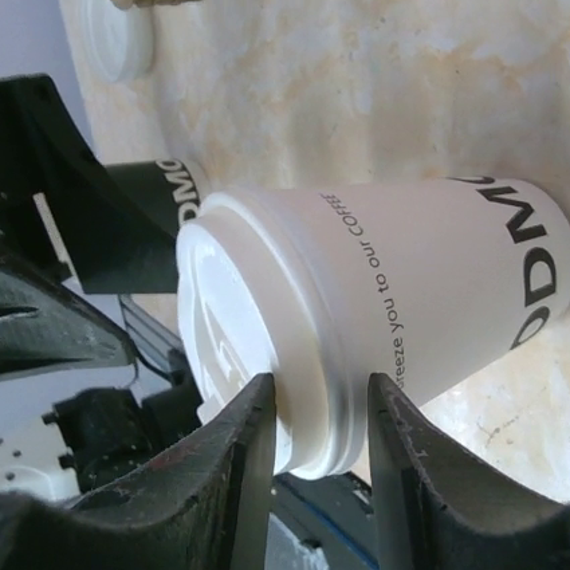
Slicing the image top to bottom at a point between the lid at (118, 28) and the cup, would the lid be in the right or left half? Left.
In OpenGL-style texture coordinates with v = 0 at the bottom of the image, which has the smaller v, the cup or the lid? The cup.
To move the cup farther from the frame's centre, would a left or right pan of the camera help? Left.
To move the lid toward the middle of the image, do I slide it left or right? Right.
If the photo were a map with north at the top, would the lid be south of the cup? No.
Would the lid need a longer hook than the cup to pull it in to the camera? Yes.
